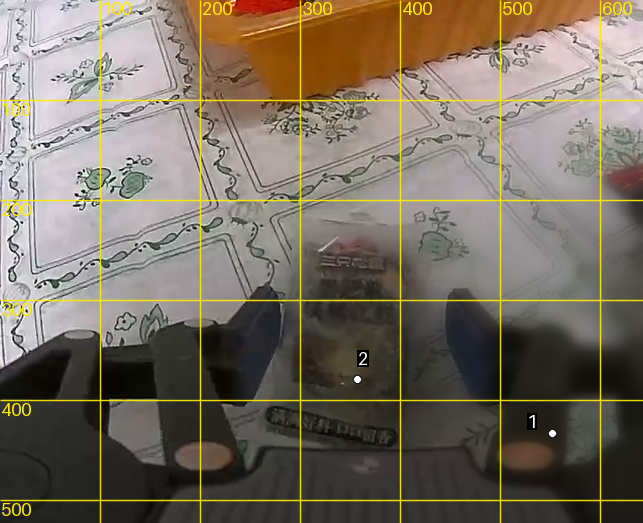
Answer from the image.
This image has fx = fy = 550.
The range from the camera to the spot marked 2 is 149 millimeters.
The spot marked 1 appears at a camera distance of 67 millimeters.
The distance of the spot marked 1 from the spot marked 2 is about 85 millimeters.
